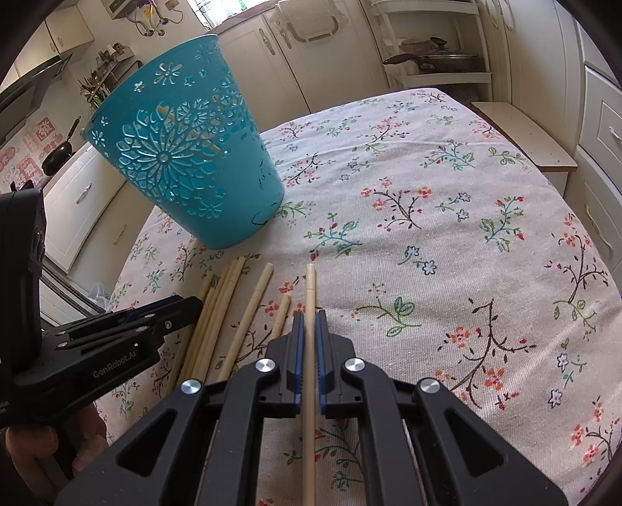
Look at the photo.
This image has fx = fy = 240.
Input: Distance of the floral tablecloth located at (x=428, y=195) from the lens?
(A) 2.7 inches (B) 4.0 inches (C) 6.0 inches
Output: C
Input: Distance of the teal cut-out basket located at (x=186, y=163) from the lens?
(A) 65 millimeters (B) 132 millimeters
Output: B
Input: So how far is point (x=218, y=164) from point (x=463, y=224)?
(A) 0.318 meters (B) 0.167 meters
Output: B
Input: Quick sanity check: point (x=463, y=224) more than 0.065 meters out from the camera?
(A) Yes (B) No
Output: A
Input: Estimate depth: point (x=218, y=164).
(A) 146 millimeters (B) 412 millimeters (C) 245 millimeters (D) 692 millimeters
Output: A
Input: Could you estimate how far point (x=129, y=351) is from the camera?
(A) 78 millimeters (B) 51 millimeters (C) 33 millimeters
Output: A
